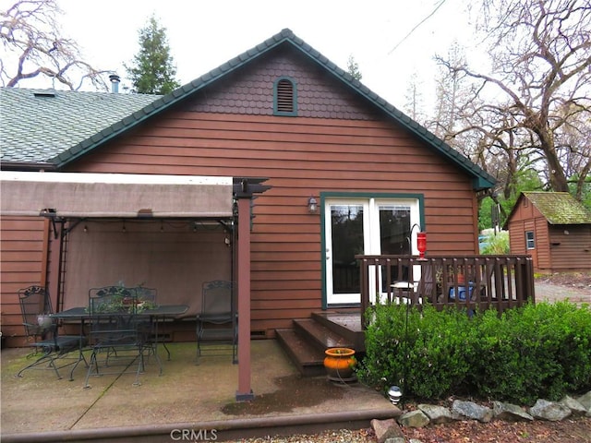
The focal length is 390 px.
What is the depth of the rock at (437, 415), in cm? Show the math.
Edge pixels: (418, 409), (450, 412)
Actual size ≈ 27.8 cm
Apparent size = √((450 - 418)² + (412 - 409)²) = 32 px
Distance = focal length × actual size / apparent size = 390 × 27.8 / 32 = 338.8 cm
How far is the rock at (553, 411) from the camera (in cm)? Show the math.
Edge pixels: (531, 407), (571, 414)
Actual size ≈ 36.8 cm
Apparent size = √((571 - 531)² + (414 - 407)²) = 41 px
Distance = focal length × actual size / apparent size = 390 × 36.8 / 41 = 350.0 cm
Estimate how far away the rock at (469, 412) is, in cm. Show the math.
Edge pixels: (451, 407), (492, 414)
Actual size ≈ 36.5 cm
Apparent size = √((492 - 451)² + (414 - 407)²) = 42 px
Distance = focal length × actual size / apparent size = 390 × 36.5 / 42 = 338.9 cm
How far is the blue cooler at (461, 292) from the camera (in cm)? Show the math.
Edge pixels: (448, 296), (473, 289)
Actual size ≈ 32.4 cm
Apparent size = √((473 - 448)² + (296 - 289)²) = 26 px
Distance = focal length × actual size / apparent size = 390 × 32.4 / 26 = 486.0 cm
